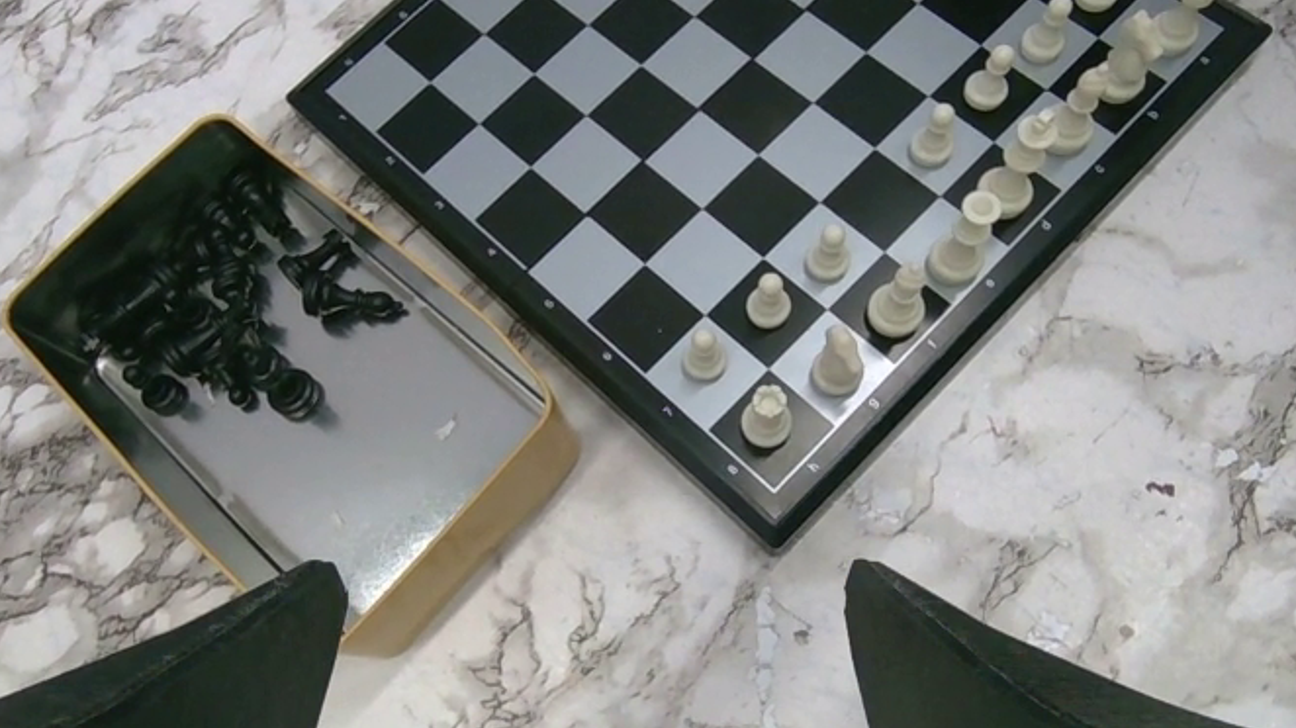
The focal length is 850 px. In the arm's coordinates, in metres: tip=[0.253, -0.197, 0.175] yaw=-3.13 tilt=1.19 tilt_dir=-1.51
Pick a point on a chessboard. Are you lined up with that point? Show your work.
Chessboard: pixel (627, 139)
Where the gripper would land if it went straight down: (659, 663)
Offset right in the image ~ -0.008 m
Offset up in the image ~ 0.202 m
Image right, in the arm's axes = (cos(yaw), sin(yaw)) = (cos(-3.13), sin(-3.13)) = (-1.000, -0.012)
Image up, in the arm's axes = (-sin(yaw), cos(yaw)) = (0.012, -1.000)
Move = offset right * image right + offset up * image up = -0.008 * (-1.000, -0.012) + 0.202 * (0.012, -1.000) = (0.010, -0.202) m
Goal = tip + move = (0.253, -0.197) + (0.010, -0.202) = (0.263, -0.399) m
Distance to move = sqrt(0.010**2 + (-0.202)**2) = 0.202 m
Lined up (within 0.02 m)? 0.202 >= 0.02, so no
